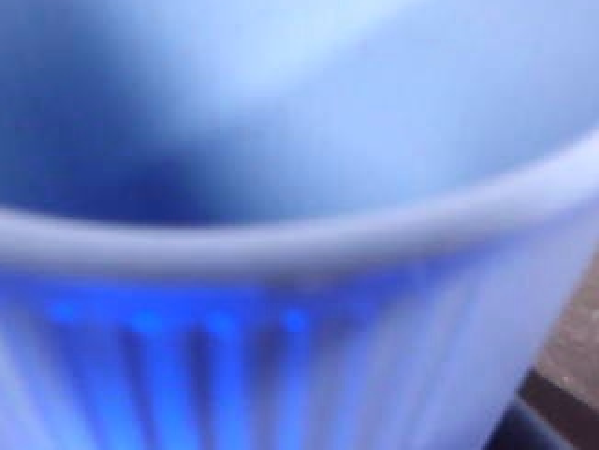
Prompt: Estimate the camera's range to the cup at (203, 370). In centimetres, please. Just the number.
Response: 5.8

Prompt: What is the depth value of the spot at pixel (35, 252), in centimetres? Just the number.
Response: 5.0

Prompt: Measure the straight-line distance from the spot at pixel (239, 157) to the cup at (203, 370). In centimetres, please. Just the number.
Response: 7.3

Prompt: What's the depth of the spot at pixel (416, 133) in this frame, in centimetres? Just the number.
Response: 11.4

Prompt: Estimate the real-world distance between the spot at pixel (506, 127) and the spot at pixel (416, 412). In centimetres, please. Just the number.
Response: 4.3

